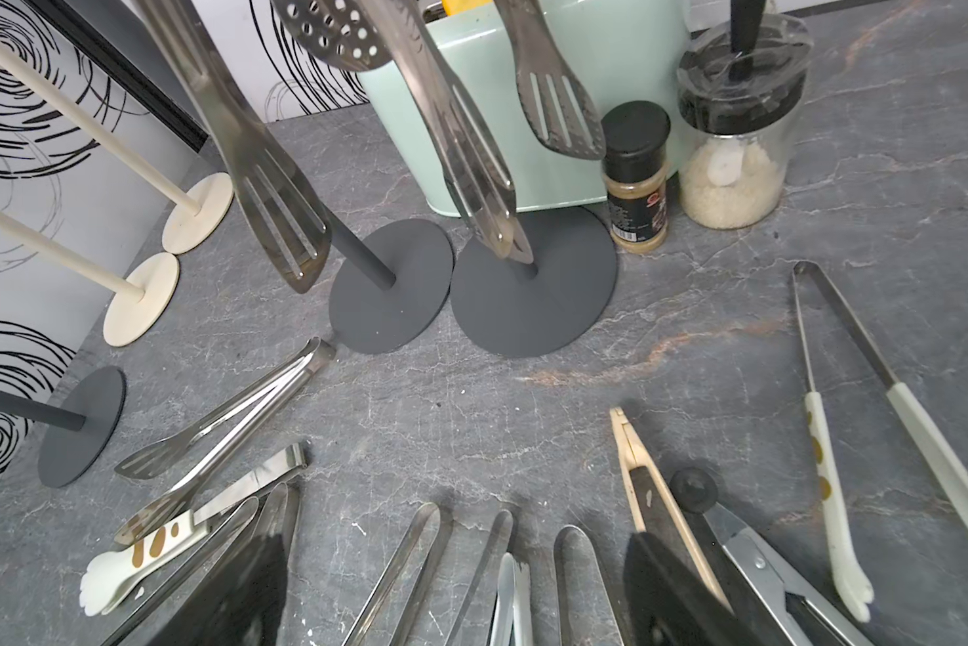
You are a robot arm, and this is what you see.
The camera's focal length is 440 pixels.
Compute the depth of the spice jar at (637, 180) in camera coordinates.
269 mm.
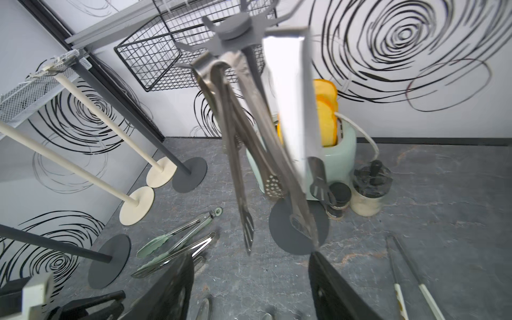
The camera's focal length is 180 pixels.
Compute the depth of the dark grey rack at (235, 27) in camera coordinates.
124 mm.
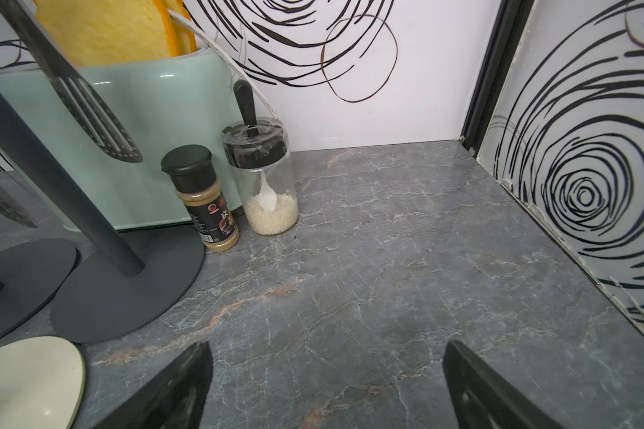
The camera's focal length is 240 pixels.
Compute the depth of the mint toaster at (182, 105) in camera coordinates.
223 mm.
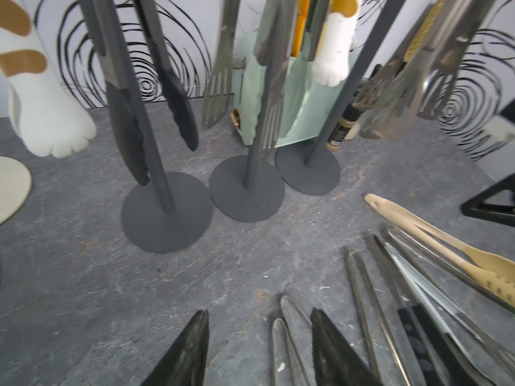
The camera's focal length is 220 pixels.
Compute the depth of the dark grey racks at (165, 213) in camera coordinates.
350 mm.
